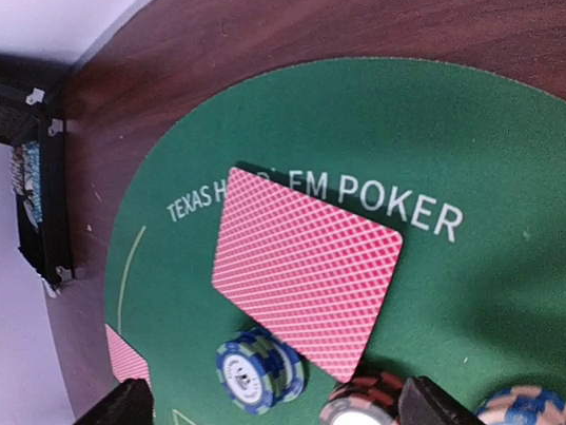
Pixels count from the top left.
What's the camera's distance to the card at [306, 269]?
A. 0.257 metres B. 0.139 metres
B. 0.139 metres
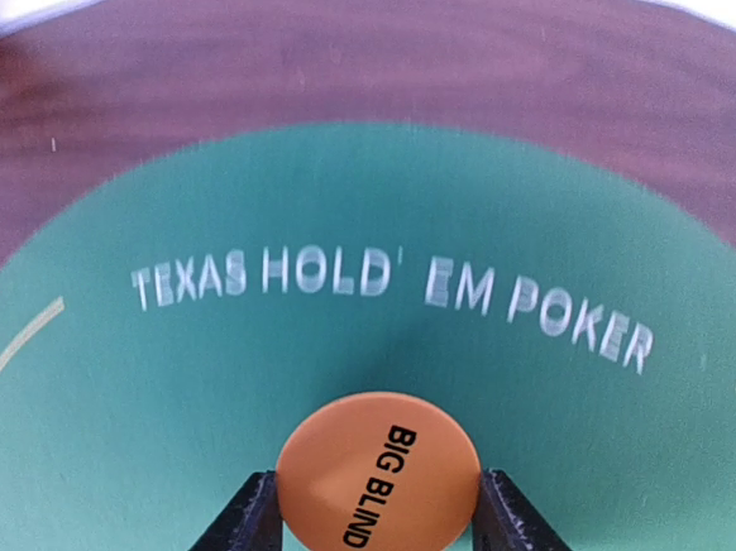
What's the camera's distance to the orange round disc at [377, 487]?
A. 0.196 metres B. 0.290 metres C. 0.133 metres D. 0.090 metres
D. 0.090 metres
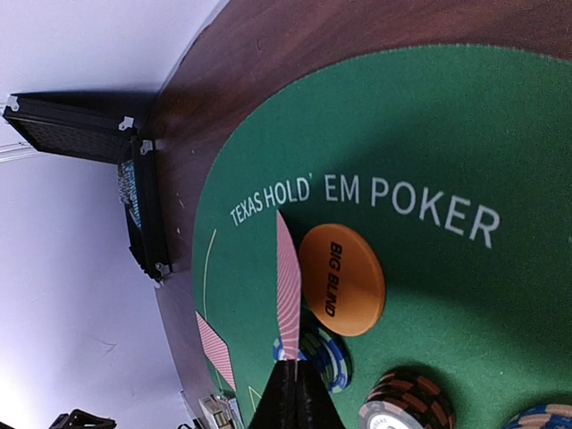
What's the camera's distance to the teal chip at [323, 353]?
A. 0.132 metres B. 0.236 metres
A. 0.132 metres
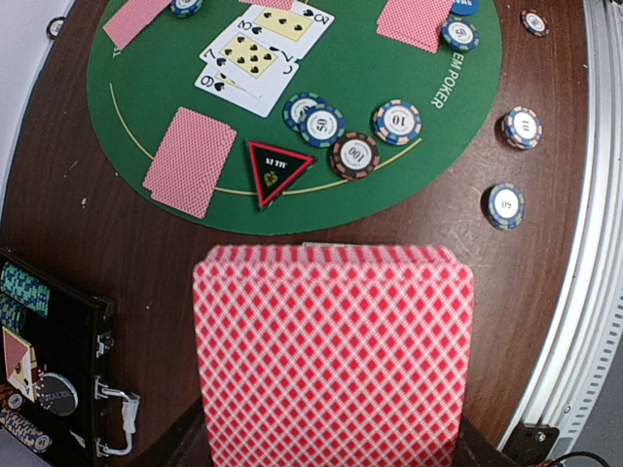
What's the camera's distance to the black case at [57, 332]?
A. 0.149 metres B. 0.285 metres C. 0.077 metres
B. 0.285 metres
